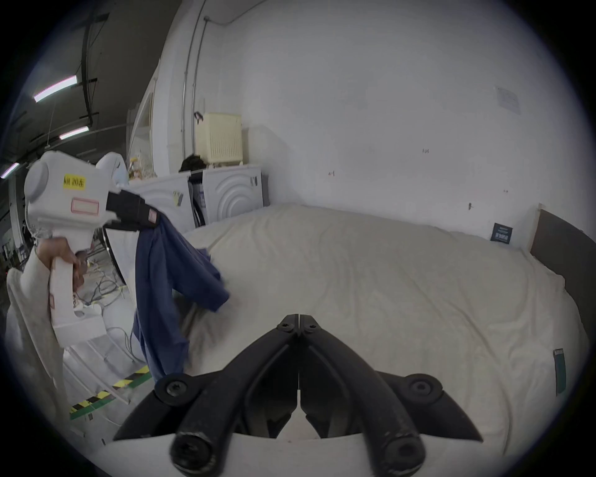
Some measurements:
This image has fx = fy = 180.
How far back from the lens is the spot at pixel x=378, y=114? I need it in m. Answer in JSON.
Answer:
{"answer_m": 0.873}
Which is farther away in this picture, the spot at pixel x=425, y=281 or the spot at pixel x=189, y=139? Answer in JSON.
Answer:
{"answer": "spot at pixel x=189, y=139"}
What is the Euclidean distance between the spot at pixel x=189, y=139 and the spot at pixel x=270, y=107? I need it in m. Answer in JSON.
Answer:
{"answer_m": 0.981}
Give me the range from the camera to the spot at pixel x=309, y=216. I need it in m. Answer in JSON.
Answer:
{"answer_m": 1.024}
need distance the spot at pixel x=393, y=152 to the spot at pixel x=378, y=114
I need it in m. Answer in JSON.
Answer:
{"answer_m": 0.277}
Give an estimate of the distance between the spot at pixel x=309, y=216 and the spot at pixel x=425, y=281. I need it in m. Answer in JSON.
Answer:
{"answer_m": 0.726}
